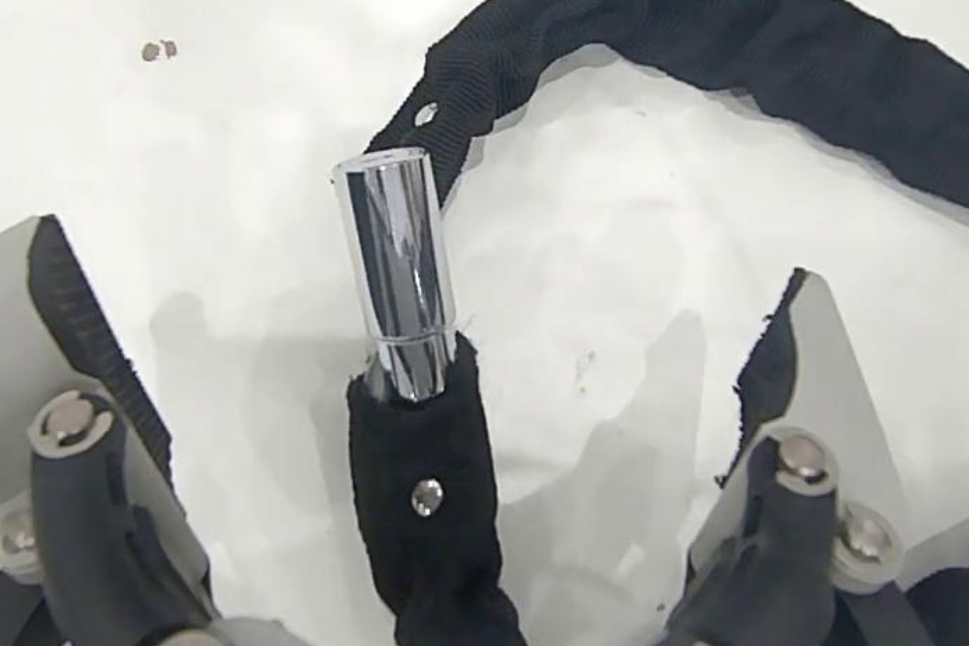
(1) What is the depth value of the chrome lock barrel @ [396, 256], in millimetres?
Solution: 116 mm.
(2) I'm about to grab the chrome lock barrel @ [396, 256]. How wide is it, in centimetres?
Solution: 1.6 cm.
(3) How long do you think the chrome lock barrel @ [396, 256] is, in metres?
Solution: 0.043 m.
